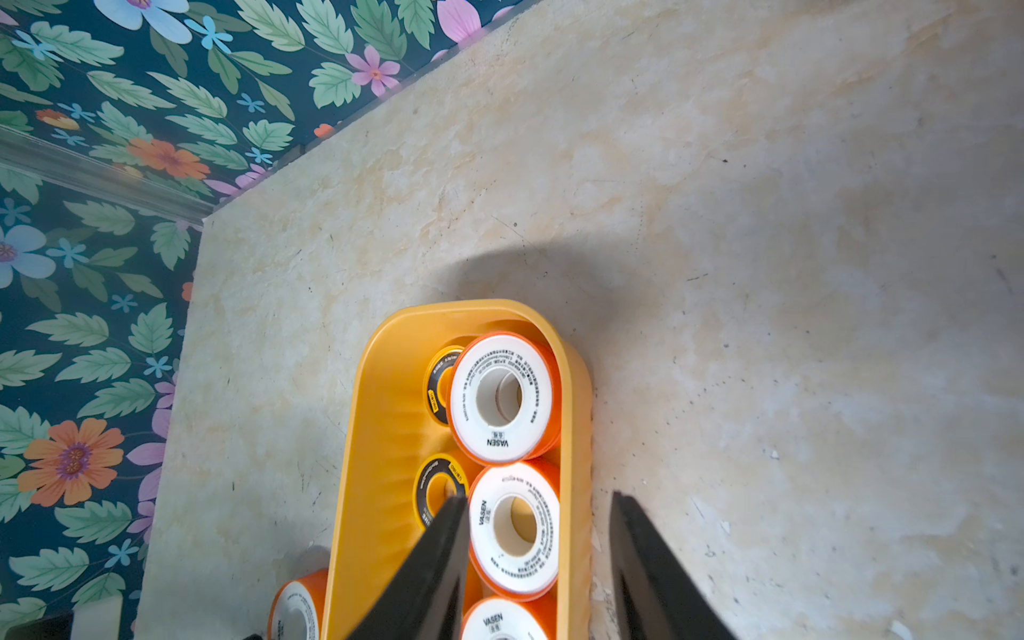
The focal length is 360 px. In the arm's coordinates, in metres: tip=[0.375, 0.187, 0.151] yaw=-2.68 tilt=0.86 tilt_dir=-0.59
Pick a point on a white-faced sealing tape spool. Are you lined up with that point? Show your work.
White-faced sealing tape spool: at (506, 398)
Going straight down, the gripper lands at: (643, 461)
Error right in the picture ≈ -0.067 m
Error up in the picture ≈ 0.033 m
Picture right, in the arm's axes = (cos(yaw), sin(yaw)) = (cos(-2.68), sin(-2.68)) = (-0.895, -0.445)
Picture up, in the arm's axes = (-sin(yaw), cos(yaw)) = (0.445, -0.895)
Move = error right · picture right + error up · picture up = -0.067 · (-0.895, -0.445) + 0.033 · (0.445, -0.895) = (0.075, 0.000) m
New position = tip + move = (0.375, 0.187) + (0.075, 0.000) = (0.450, 0.187) m
Distance to move = √(0.075² + 0.000²) = 0.075 m
Lined up (within 0.02 m)? 0.075 ≥ 0.02, so no
